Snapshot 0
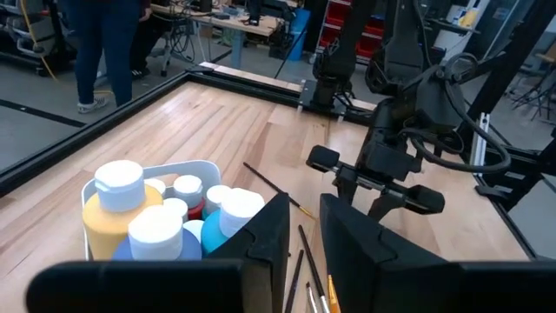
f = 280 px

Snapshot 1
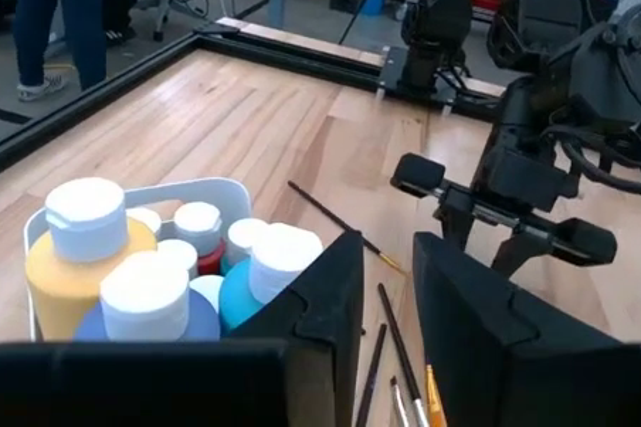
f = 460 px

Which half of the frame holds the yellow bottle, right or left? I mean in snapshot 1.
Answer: left
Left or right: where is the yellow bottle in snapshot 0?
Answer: left
